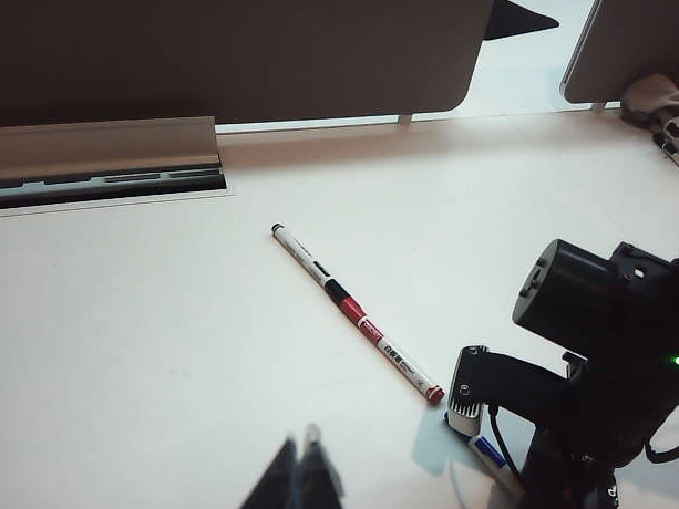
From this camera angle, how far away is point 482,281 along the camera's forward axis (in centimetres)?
60.0

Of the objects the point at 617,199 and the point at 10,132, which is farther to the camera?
the point at 617,199

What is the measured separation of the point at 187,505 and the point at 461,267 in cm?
39.1

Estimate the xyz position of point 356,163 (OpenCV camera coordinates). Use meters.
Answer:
(0.025, -0.139, 0.766)

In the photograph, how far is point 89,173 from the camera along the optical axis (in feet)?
2.278

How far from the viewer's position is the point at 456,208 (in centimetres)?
70.3

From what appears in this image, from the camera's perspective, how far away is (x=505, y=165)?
797 millimetres

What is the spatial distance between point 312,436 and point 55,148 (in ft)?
1.714

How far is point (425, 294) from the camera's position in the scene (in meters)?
0.577

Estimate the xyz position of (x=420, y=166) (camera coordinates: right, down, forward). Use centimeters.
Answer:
(12.5, -13.6, 77.3)

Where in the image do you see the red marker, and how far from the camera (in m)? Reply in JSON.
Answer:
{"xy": [390, 349], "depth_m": 0.502}

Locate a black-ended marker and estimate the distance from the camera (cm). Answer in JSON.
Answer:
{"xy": [305, 256], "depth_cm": 58.9}

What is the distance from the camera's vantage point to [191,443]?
0.428m

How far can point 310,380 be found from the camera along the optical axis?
48.2 centimetres

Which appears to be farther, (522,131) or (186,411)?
(522,131)

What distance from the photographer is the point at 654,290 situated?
0.916 feet

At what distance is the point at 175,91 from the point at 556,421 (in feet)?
2.039

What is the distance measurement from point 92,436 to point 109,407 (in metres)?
0.027

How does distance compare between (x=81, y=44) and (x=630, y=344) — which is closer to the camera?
(x=630, y=344)
